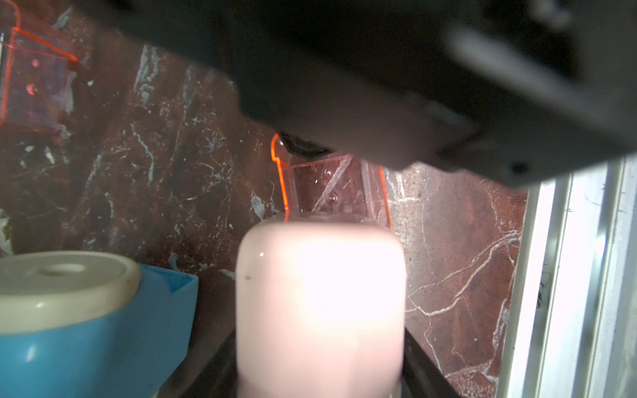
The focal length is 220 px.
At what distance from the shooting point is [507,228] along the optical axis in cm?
14.3

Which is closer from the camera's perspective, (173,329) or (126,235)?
(173,329)

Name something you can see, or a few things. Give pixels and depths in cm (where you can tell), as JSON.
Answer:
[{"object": "tray", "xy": [334, 189], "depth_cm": 14.4}, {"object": "pale pink pencil sharpener", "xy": [320, 302]}]

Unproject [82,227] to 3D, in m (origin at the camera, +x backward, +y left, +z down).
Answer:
(-0.145, 0.153, 0.018)

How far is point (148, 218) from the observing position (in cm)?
14.4

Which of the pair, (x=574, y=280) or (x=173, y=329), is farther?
(x=574, y=280)

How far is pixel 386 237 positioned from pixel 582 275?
168 millimetres

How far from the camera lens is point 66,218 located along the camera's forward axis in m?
0.145

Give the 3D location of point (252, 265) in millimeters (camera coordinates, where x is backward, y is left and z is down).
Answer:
(-64, 19, 18)

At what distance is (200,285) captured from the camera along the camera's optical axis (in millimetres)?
144

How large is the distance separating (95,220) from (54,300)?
9.8cm

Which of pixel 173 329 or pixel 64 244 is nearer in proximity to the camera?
pixel 173 329

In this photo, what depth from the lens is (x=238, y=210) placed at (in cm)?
14.4

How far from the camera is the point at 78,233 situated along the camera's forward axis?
0.145m

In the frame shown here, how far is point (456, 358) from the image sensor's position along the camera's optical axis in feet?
0.469

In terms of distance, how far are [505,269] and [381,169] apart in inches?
3.91

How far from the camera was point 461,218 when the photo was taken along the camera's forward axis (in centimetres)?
14.3

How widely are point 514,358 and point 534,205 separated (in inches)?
3.64
